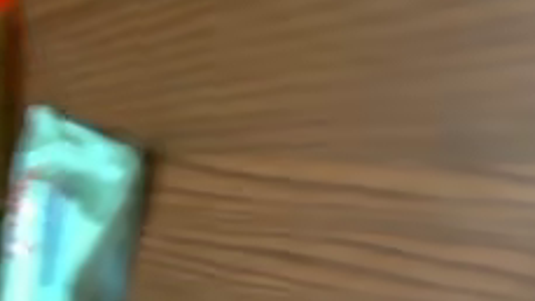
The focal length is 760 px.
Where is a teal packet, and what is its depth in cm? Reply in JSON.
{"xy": [80, 171], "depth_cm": 34.4}
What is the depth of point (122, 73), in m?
0.357
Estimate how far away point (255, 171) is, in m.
0.320
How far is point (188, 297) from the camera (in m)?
0.345
